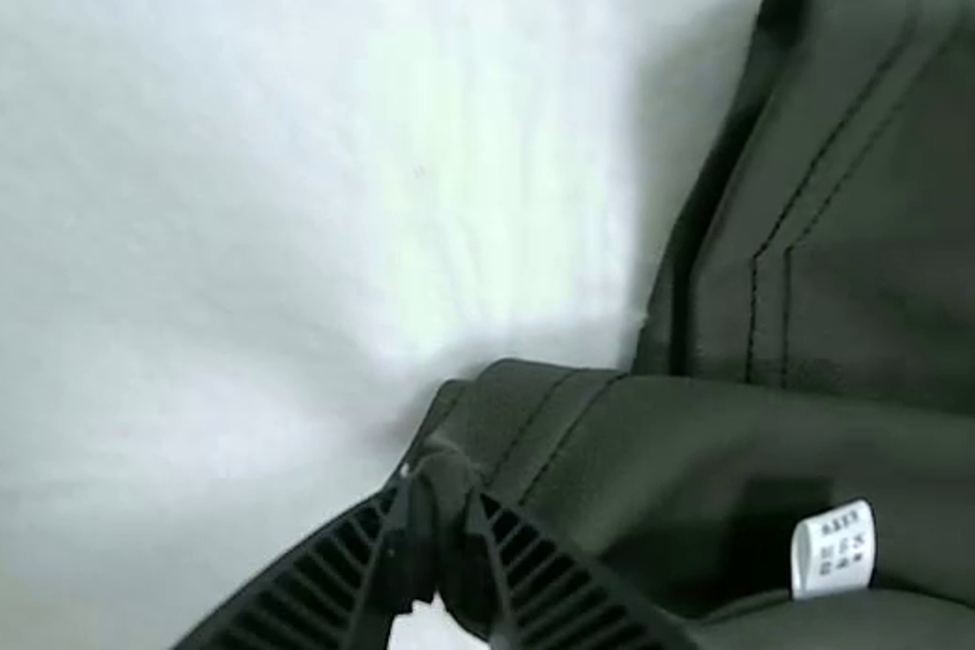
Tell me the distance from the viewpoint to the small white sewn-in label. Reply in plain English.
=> The distance between the lens and the small white sewn-in label is 5.8 inches.
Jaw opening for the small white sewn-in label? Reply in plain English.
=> Edge to edge, the small white sewn-in label spans 0.6 inches.
